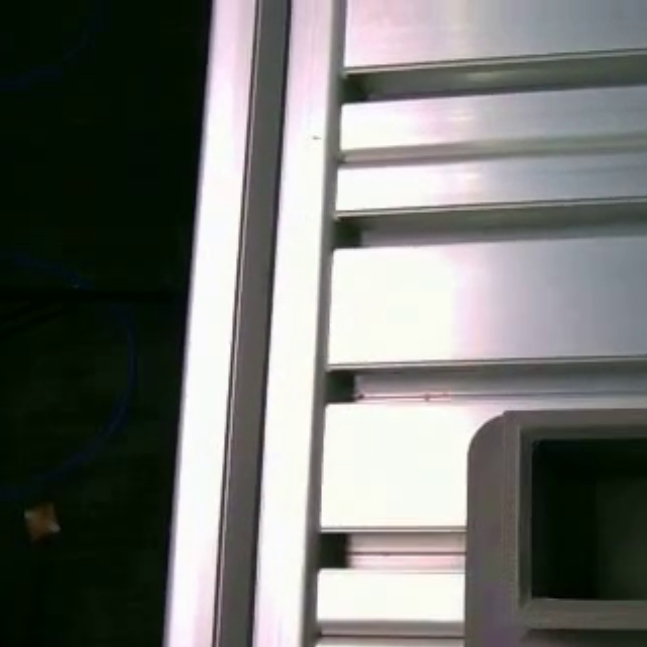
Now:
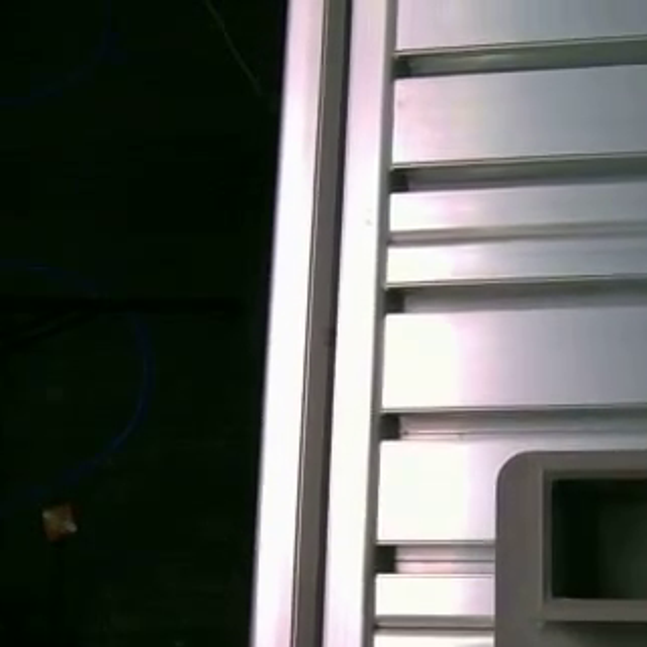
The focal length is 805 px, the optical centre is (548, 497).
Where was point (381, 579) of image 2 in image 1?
[325, 575]
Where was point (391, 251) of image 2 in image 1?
[341, 173]
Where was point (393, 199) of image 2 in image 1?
[344, 111]
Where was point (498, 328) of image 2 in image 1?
[471, 265]
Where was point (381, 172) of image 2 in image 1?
[330, 78]
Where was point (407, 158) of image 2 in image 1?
[362, 61]
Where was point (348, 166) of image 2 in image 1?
[292, 71]
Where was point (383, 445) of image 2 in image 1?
[329, 409]
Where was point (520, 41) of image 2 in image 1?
out of view
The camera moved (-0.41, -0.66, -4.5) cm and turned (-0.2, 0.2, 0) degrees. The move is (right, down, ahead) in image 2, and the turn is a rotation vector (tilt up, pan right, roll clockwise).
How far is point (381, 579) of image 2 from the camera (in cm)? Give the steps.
In image 1: (325, 575)
Lens distortion: small
Corrected for the turn = (325, 575) rotated by (0.2, -0.2, 0) degrees = (322, 572)
Parallax in x = 322 - 381 = -59 px
Pixels from centre = 322 - 548 = -226 px
Depth = (focal length * move right - pixels from centre * move ahead) / parallax = (805 * (-0.41) - (-226) * (-4.5)) / (-59) = (-330.05 - 1017) / (-59) = -1347.05 / (-59) = 22.8 cm
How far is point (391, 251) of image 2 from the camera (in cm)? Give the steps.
In image 1: (341, 173)
Lens distortion: small
Corrected for the turn = (341, 173) rotated by (0.2, -0.2, 0) degrees = (338, 169)
Parallax in y = 169 - 251 = -82 px
Pixels from centre = 169 - 497 = -328 px
Depth = (focal length * move down - pixels from centre * move ahead) / parallax = (805 * (-0.66) - (-328) * (-4.5)) / (-82) = (-531.3 - 1476) / (-82) = -2007.3 / (-82) = 24.5 cm
